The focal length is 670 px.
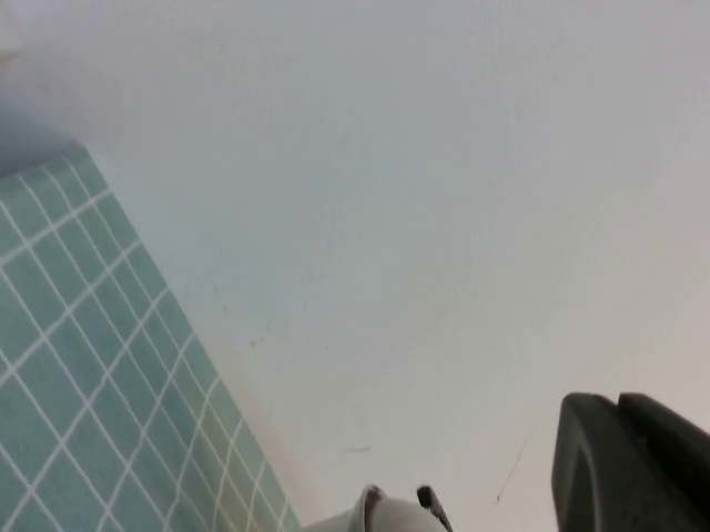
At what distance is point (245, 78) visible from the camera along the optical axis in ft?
1.868

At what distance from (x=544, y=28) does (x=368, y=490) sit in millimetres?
396

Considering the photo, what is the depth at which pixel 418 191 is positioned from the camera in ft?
1.981

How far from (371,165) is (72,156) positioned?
0.819 feet

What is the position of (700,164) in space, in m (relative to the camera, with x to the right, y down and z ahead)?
(0.311, -0.099, 0.601)

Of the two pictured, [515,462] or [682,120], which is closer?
[682,120]

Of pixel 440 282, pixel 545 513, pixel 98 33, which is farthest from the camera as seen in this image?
pixel 545 513

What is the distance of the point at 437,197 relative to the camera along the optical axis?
0.606 metres

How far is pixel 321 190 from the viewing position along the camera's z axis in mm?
602

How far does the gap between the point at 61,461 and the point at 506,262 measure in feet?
1.359

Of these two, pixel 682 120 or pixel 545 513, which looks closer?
pixel 682 120

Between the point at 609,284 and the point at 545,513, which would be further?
the point at 545,513

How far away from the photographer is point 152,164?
1.942ft

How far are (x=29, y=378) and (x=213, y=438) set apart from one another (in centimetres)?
23.9

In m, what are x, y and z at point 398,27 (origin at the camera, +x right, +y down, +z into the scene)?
(0.040, -0.206, 0.558)

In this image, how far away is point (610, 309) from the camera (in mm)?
647

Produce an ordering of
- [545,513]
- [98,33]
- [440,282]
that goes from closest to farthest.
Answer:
[98,33], [440,282], [545,513]

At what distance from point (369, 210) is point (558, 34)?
21.4 centimetres

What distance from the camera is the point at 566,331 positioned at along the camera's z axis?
65.3cm

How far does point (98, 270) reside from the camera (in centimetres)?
51.1

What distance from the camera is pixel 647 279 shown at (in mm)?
638

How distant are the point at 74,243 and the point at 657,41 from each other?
0.493 meters

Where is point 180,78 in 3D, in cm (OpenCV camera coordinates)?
(-14.4, -16.7, 56.9)
